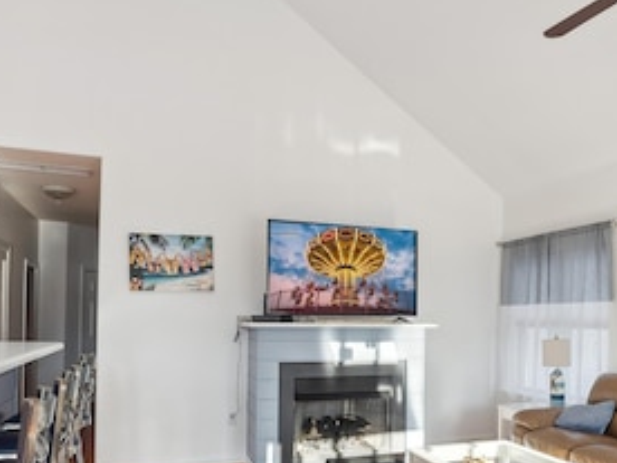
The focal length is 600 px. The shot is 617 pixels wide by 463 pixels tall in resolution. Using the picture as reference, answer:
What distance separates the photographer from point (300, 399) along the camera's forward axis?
4.77 meters

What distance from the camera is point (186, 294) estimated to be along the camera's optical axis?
5125 millimetres

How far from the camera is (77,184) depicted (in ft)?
19.7

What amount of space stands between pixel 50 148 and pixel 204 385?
2141mm

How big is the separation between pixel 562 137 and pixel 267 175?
2.50 meters

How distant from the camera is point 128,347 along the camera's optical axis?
4973mm

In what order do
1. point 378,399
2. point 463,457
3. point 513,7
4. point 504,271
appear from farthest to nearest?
point 504,271, point 378,399, point 513,7, point 463,457

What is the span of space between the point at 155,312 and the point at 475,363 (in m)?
3.08

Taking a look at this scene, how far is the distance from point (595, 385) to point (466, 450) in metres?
1.48

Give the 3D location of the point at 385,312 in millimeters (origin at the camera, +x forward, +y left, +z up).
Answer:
(5299, -714, -731)

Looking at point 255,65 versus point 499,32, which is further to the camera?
point 255,65

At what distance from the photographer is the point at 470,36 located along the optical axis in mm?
4559

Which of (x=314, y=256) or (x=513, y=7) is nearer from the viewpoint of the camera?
(x=513, y=7)

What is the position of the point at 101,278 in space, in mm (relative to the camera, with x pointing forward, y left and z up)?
(4984, 1564, -403)

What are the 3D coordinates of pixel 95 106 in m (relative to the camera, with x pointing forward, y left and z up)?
(5.12, 1.58, 0.91)

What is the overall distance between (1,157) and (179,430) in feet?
8.20

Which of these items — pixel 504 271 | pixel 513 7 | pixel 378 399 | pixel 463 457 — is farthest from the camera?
pixel 504 271

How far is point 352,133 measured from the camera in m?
5.74

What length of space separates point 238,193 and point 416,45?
1.90 meters

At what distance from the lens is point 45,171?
18.0 feet

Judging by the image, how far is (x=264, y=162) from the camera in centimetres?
546

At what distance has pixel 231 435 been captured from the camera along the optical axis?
200 inches
